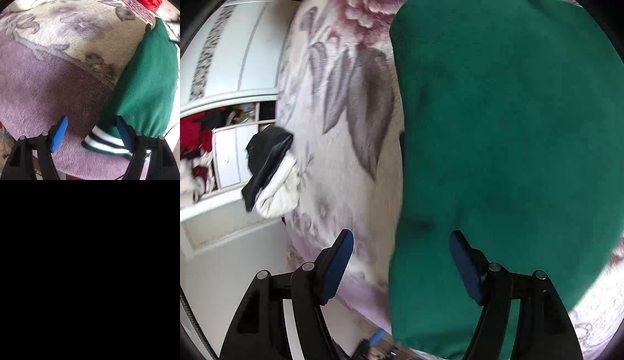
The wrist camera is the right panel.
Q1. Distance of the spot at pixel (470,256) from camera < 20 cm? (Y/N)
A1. Y

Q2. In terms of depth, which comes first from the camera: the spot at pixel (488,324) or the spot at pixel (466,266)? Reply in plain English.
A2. Depth-wise, of the spot at pixel (488,324) and the spot at pixel (466,266), the nearer is the spot at pixel (488,324).

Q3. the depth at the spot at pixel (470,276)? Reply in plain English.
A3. From the lens, the spot at pixel (470,276) is about 8.2 cm away.

